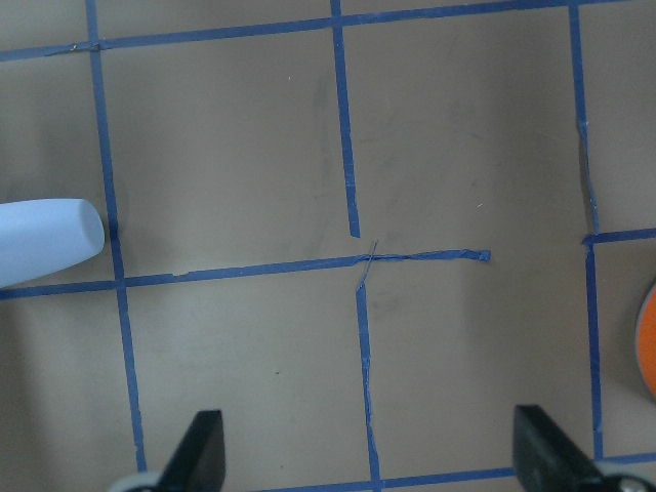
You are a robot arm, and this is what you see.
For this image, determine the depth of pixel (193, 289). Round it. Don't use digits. Forty-nine centimetres.
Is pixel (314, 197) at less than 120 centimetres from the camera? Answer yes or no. Yes.
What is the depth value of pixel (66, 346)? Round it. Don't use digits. Forty-nine centimetres.
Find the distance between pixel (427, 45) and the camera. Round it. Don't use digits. Forty-seven centimetres.
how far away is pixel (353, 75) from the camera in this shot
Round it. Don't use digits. Forty-seven centimetres.
